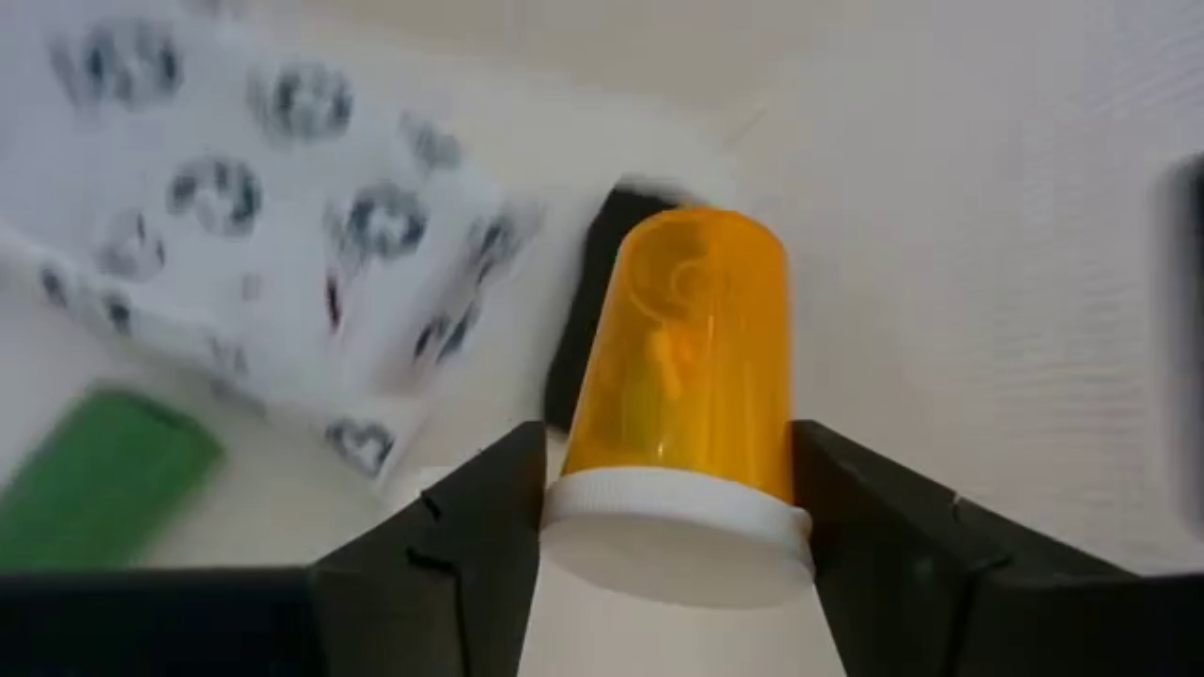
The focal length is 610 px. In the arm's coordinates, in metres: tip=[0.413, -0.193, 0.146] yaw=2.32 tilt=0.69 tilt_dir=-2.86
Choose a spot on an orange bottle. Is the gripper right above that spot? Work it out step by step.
Orange bottle: at (681, 362)
Where the gripper would land: (663, 443)
Offset right in the image ~ -0.006 m (measured parallel to the ground, though from here the point appears right of the landing spot)
Offset up in the image ~ 0.011 m
Image right, in the arm's axes = (cos(yaw), sin(yaw)) = (cos(2.32), sin(2.32)) = (-0.681, 0.732)
Image up, in the arm's axes = (-sin(yaw), cos(yaw)) = (-0.732, -0.681)
Move = offset right * image right + offset up * image up = -0.006 * (-0.681, 0.732) + 0.011 * (-0.732, -0.681) = (-0.004, -0.012) m
Goal = tip + move = (0.413, -0.193) + (-0.004, -0.012) = (0.409, -0.205) m
Length of the move = sqrt((-0.004)**2 + (-0.012)**2) = 0.013 m
Lined up (within 0.02 m)? 0.013 < 0.02, so yes
